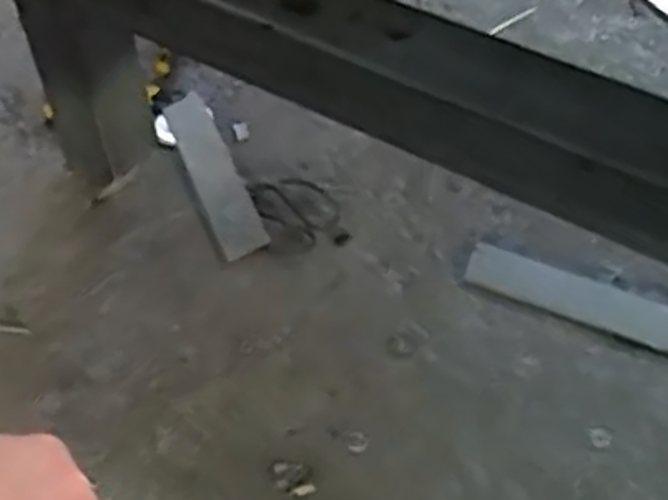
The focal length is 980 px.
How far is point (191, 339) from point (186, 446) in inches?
4.81

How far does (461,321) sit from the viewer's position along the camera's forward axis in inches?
39.64

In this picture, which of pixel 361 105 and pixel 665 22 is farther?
pixel 665 22

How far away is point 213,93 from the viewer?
4.040ft

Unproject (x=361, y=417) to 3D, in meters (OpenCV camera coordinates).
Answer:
(0.025, 0.156, 0.942)

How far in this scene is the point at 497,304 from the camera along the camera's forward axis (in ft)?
3.343

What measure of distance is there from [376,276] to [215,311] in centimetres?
17.3

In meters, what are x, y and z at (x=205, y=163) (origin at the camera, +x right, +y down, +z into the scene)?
(-0.149, -0.101, 1.132)

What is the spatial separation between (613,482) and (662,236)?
30.3 centimetres

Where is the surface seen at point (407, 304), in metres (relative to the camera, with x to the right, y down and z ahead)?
(0.075, 0.055, 1.020)

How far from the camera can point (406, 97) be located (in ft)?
2.430

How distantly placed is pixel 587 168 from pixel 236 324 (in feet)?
1.480

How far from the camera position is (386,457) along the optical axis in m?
0.919

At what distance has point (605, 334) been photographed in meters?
1.011

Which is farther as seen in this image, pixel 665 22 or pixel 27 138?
pixel 665 22

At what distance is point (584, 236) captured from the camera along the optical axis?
1.056 meters

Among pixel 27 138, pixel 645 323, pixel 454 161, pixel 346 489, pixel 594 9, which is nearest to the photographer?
pixel 454 161

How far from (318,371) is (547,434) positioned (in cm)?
22.4

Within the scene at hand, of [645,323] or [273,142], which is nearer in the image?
[645,323]

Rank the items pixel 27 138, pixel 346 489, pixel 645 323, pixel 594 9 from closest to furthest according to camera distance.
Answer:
pixel 346 489 → pixel 645 323 → pixel 27 138 → pixel 594 9

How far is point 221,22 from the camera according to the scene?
0.790m

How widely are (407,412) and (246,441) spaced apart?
153 mm

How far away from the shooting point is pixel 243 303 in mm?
1039
